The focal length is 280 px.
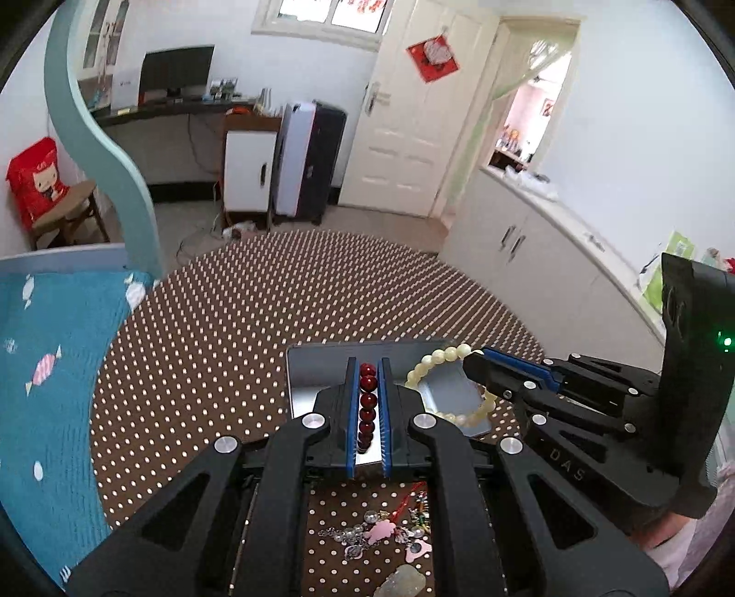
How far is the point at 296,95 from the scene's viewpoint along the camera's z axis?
1.545 metres

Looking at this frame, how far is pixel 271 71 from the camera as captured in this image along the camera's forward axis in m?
1.365

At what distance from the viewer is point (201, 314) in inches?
10.74

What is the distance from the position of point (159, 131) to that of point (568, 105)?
2.665 meters

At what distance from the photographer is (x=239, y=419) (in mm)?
208

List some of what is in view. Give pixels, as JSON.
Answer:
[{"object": "pale translucent stone", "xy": [402, 583]}, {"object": "dark red bead bracelet", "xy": [366, 404]}]

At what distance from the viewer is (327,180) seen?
1.656 m

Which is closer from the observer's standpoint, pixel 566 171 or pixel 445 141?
pixel 566 171

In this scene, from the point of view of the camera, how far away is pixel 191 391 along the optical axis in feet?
0.683

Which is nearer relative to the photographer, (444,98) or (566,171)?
(566,171)

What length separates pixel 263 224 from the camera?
162.4 centimetres

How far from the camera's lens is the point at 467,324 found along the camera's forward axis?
1.230 feet

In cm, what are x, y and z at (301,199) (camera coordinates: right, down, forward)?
(-42.2, -62.1, 169.0)

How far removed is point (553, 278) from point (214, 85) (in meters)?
2.144

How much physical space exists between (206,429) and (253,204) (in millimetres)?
1515

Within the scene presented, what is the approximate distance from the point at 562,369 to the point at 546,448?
0.073 m

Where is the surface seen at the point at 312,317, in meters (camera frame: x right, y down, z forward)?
(-0.062, 0.023, 0.316)

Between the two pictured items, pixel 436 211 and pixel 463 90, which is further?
pixel 436 211
